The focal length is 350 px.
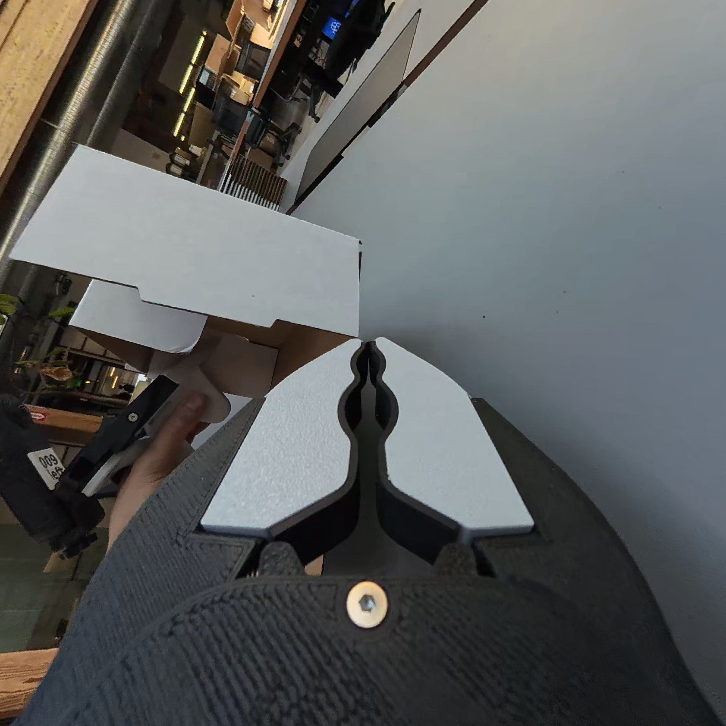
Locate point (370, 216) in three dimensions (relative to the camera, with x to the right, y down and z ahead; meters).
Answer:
(0.006, -0.117, 0.278)

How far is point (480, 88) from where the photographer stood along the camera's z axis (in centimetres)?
20.3

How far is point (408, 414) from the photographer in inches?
3.55

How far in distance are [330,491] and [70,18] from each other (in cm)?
739.0

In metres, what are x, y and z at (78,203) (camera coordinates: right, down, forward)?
(-0.085, -0.048, 0.105)

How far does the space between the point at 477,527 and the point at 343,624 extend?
0.095 feet

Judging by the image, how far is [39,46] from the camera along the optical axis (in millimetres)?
4399

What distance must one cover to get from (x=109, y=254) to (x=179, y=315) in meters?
0.060

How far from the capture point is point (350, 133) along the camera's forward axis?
0.395 m

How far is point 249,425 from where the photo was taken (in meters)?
0.087

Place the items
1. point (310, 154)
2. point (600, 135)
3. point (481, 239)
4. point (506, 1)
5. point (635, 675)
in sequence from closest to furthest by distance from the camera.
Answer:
point (635, 675) < point (600, 135) < point (481, 239) < point (506, 1) < point (310, 154)

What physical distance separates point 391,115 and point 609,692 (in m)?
0.370

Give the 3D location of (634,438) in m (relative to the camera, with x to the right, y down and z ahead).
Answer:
(0.071, 0.020, 0.090)

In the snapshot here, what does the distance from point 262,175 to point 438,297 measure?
557 millimetres

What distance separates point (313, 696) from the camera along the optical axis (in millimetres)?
42

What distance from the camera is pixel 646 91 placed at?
0.117 meters

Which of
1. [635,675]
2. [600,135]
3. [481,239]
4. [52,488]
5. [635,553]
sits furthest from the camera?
[52,488]

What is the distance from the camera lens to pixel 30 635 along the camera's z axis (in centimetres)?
328.9

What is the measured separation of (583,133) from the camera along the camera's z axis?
134 millimetres

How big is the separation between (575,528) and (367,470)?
12.3cm

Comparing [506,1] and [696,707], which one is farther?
[506,1]
